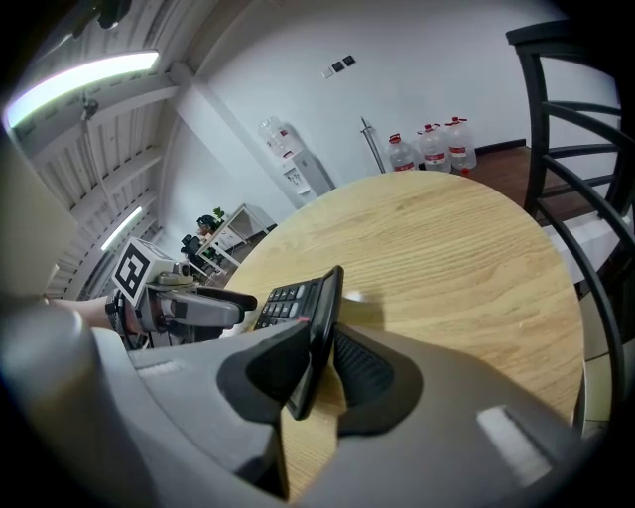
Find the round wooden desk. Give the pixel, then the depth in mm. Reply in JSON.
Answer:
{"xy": [446, 249], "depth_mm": 128}

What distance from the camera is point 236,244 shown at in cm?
339.6

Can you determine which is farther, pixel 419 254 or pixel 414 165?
pixel 414 165

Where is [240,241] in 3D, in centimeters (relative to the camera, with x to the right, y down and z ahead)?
(-188.3, -24.5, 326.2)

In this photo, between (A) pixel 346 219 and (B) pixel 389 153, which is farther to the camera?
(B) pixel 389 153

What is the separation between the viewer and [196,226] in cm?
307.9

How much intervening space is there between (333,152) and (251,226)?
2128 millimetres

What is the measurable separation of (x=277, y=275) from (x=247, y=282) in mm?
109

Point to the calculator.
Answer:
(316,303)

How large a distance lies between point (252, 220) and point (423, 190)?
2940 millimetres

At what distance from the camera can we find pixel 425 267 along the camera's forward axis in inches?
5.19

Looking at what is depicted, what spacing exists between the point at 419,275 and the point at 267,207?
2264 millimetres

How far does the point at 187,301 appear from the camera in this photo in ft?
0.394

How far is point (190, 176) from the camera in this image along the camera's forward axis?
202.5cm

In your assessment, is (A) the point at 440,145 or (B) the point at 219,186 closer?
(A) the point at 440,145

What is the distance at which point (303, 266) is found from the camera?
24.6cm

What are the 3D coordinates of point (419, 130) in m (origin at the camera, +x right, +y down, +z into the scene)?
(0.961, -1.190, 1.065)

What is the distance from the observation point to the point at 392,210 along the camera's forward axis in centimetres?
20.9

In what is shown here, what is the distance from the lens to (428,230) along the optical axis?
15.4 centimetres
